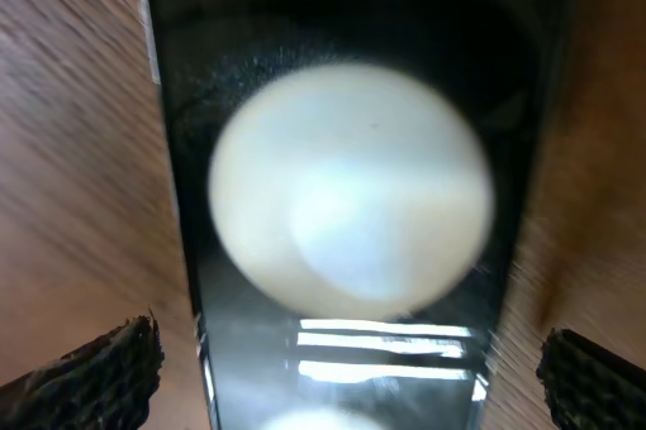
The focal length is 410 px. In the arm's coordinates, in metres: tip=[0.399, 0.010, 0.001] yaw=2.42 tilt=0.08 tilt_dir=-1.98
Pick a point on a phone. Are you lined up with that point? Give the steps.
Phone: at (469, 30)
Going straight down, the gripper lands at: (355, 337)
Offset right in the picture ≈ 0.019 m
Offset up in the picture ≈ 0.069 m
Picture right, in the arm's axes = (cos(yaw), sin(yaw)) = (cos(2.42), sin(2.42)) = (-0.751, 0.661)
Picture up, in the arm's axes = (-sin(yaw), cos(yaw)) = (-0.661, -0.751)
Move = offset right * picture right + offset up * picture up = 0.019 * (-0.751, 0.661) + 0.069 * (-0.661, -0.751) = (-0.060, -0.039) m
Goal = tip + move = (0.399, 0.010) + (-0.060, -0.039) = (0.339, -0.029) m
Distance to move = sqrt((-0.060)^2 + (-0.039)^2) = 0.072 m
Lined up (within 0.02 m)? 0.072 >= 0.02, so no
